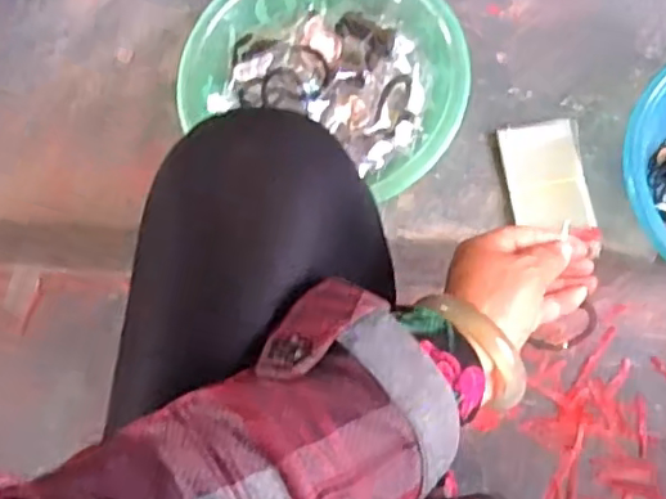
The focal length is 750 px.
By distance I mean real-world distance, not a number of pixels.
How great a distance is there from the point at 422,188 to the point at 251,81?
0.172 m

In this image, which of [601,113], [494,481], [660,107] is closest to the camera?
[660,107]

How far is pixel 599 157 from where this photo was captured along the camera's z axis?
0.633 m

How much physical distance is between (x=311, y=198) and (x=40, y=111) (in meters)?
0.402

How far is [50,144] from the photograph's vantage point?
71.7 cm

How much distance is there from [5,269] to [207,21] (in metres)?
0.405

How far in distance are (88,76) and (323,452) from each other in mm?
508

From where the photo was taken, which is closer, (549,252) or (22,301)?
(549,252)

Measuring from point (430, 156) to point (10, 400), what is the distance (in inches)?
22.48

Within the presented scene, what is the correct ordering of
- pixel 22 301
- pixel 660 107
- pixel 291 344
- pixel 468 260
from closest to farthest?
pixel 291 344, pixel 468 260, pixel 660 107, pixel 22 301

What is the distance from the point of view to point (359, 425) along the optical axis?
1.143ft

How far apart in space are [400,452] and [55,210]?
484 millimetres

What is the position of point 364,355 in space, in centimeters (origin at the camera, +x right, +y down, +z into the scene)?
(1.6, 5.0, 36.3)

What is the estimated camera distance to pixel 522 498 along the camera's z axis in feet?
2.425

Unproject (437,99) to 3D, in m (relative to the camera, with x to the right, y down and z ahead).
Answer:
(0.089, -0.127, 0.625)

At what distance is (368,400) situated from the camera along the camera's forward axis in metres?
0.354

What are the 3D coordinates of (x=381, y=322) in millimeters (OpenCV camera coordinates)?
(25, 35, 373)

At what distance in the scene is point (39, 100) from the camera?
2.373 feet

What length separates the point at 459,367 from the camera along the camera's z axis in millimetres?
374

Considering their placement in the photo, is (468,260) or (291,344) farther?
(468,260)

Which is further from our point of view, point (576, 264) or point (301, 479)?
point (576, 264)

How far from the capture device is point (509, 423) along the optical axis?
768mm

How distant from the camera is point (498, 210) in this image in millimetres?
638
